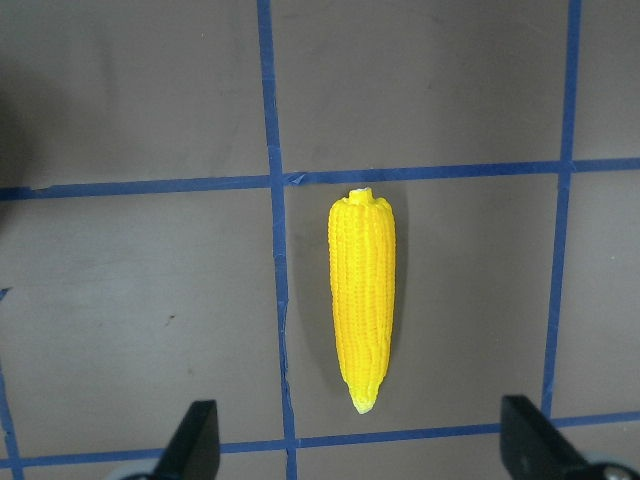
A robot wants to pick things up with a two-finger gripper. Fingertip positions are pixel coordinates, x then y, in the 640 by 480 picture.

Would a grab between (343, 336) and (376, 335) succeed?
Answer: No

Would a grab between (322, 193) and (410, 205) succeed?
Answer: No

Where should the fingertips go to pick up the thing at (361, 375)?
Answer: [[318, 306], [402, 300]]

